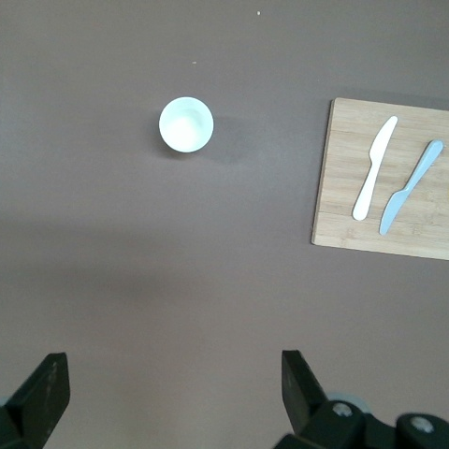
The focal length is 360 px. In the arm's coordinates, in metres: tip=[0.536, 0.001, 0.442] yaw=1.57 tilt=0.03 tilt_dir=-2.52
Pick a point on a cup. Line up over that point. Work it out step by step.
Cup: pixel (187, 119)
Where the gripper would land: (194, 237)
Error right in the image: about -0.006 m
Error up in the image: about 0.184 m
Image right, in the arm's axes = (cos(yaw), sin(yaw)) = (cos(1.57), sin(1.57)) = (0.001, 1.000)
Image up, in the arm's axes = (-sin(yaw), cos(yaw)) = (-1.000, 0.001)
Move = error right * image right + error up * image up = -0.006 * (0.001, 1.000) + 0.184 * (-1.000, 0.001) = (-0.184, -0.006) m
Goal = tip + move = (0.536, 0.001) + (-0.184, -0.006) = (0.352, -0.005) m
Length of the move = sqrt((-0.184)^2 + (-0.006)^2) = 0.184 m
Lined up already (within 0.02 m)? 0.184 >= 0.02, so no
